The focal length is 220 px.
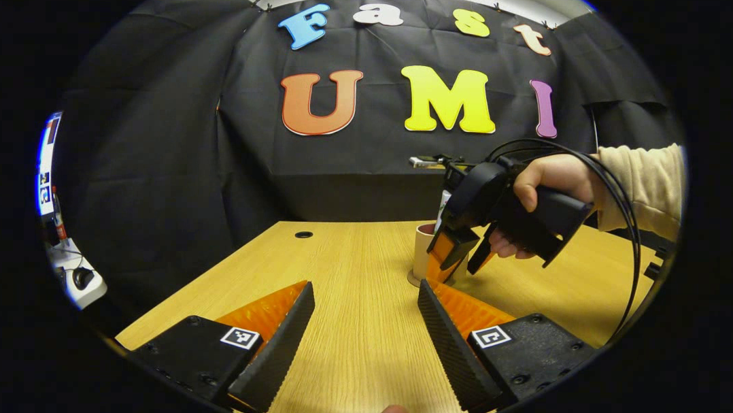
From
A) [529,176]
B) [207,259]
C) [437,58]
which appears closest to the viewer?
[529,176]

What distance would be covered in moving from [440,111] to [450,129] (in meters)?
0.079

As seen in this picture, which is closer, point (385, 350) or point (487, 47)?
point (385, 350)

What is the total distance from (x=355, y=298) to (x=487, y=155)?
68.8cm

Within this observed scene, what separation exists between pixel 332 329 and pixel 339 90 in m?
0.749

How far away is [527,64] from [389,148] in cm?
85.5

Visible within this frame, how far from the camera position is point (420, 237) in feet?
1.099

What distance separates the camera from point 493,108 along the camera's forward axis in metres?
0.646

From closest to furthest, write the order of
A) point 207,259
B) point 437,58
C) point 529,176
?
point 529,176, point 207,259, point 437,58

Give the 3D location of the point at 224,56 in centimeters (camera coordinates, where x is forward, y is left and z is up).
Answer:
(49.6, 55.3, 64.2)

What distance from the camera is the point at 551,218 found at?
0.475ft

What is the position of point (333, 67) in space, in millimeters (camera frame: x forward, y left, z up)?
(628, 122, 569)

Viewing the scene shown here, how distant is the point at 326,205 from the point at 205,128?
1.691ft

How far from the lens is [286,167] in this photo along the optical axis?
665 millimetres

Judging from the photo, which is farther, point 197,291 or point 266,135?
point 266,135

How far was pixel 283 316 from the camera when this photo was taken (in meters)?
0.101

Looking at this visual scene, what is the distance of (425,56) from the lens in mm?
616

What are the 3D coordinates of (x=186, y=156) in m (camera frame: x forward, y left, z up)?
(0.473, 0.546, 0.160)

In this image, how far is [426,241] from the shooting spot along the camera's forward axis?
0.324m

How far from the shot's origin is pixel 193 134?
0.482 m

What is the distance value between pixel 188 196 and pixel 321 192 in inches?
17.27

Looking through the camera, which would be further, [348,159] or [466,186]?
[348,159]

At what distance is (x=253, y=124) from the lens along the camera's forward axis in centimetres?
61.1
